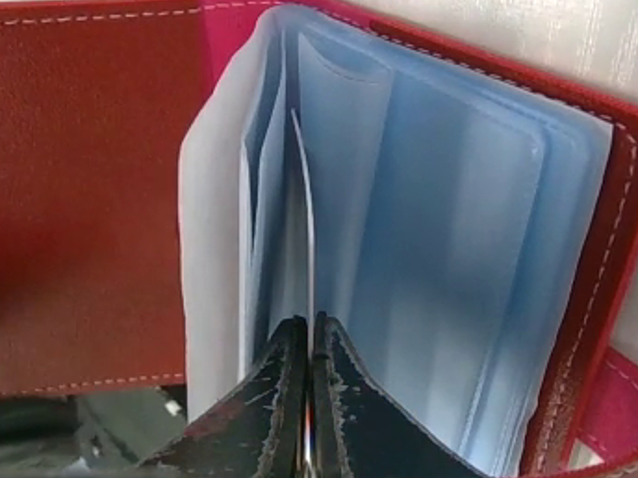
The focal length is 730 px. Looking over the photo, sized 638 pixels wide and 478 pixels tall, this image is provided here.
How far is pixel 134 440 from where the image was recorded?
331 millimetres

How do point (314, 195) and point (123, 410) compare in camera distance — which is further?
point (123, 410)

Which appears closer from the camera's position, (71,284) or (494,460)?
(494,460)

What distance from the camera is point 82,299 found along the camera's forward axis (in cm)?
16.6

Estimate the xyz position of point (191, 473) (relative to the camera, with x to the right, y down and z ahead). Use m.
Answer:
(-0.013, 0.024, 0.074)

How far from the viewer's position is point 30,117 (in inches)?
5.58

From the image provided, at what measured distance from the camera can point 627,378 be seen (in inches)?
4.61

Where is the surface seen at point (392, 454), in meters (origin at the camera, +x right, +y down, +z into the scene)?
(0.008, 0.024, 0.080)

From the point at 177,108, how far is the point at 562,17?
0.253 feet

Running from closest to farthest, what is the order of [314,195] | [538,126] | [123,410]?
[538,126] < [314,195] < [123,410]

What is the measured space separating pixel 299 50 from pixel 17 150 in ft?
0.195

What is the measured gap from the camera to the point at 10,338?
0.170m

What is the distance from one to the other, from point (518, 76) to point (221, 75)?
61 mm

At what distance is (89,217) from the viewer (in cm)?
15.6

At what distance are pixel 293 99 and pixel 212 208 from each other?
0.028m

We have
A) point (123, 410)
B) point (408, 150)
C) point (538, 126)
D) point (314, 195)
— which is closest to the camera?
point (538, 126)

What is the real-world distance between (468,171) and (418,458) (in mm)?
56

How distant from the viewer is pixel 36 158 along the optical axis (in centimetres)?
14.6

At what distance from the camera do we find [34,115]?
142 mm

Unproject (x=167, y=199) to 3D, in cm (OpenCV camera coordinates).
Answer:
(-3.2, -0.9, 15.7)

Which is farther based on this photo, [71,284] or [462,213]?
[71,284]

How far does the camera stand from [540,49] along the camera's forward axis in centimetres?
11.1

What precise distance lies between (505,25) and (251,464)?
7.8 cm
